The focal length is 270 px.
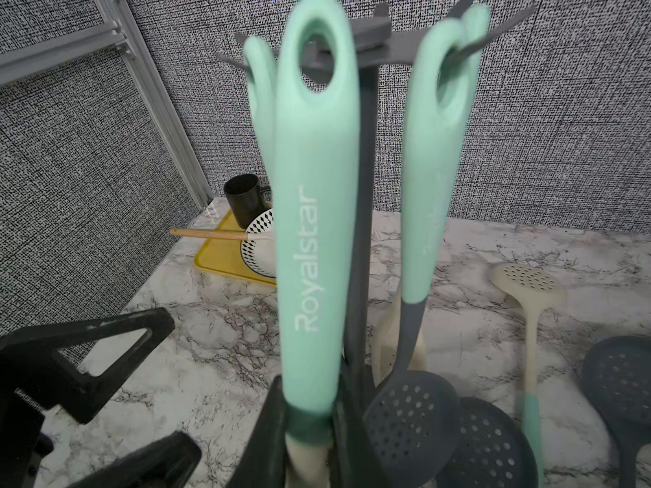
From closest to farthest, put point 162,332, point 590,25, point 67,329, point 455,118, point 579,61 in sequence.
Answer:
point 455,118 < point 67,329 < point 162,332 < point 590,25 < point 579,61

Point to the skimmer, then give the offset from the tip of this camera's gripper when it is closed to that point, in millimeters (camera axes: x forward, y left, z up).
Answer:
(316, 236), offset (-38, -3, 50)

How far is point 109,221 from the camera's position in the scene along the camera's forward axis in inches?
22.17

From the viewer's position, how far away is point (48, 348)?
0.141 meters

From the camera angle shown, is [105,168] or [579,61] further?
[105,168]

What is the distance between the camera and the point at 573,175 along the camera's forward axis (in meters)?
0.509

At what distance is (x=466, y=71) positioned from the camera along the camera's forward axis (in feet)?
0.256

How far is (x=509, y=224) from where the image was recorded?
1.959 ft

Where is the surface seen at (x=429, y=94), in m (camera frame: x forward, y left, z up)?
(0.077, -0.028, 0.039)

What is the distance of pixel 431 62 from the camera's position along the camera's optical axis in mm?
74

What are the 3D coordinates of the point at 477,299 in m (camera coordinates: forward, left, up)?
(0.490, -0.261, -0.088)

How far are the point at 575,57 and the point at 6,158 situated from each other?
0.871 meters

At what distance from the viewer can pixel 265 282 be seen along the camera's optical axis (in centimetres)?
55.1

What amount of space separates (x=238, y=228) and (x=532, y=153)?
0.618 m

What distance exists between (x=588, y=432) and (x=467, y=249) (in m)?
0.292

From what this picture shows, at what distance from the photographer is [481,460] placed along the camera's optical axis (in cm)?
31.8

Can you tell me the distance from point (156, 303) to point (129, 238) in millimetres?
177

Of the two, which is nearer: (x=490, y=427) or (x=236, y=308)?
(x=490, y=427)
